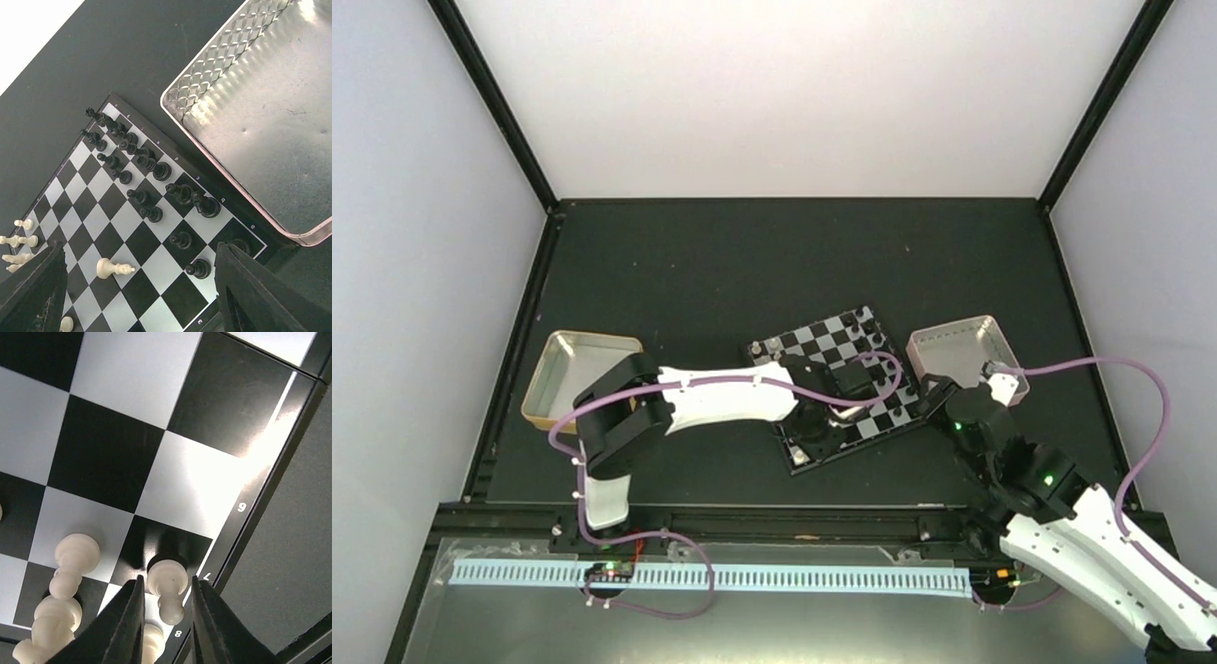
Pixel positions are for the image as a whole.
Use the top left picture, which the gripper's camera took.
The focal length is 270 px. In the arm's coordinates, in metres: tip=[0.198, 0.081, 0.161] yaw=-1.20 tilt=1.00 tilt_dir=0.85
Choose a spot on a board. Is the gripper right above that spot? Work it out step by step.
Board: pixel (87, 231)
Where the gripper would land: (255, 269)
Offset right in the picture ≈ -0.174 m
Offset up in the picture ≈ 0.045 m
Picture right, in the arm's axes = (cos(yaw), sin(yaw)) = (cos(-1.20), sin(-1.20)) = (0.362, -0.932)
Picture up, in the arm's axes = (-sin(yaw), cos(yaw)) = (0.932, 0.362)
Move = offset right × picture right + offset up × picture up = -0.174 × (0.362, -0.932) + 0.045 × (0.932, 0.362) = (-0.021, 0.178) m
New position = tip + move = (0.198, 0.081) + (-0.021, 0.178) = (0.177, 0.259) m
Distance to move = √((-0.021)² + 0.178²) = 0.179 m
Lined up (within 0.02 m)? 0.179 ≥ 0.02, so no
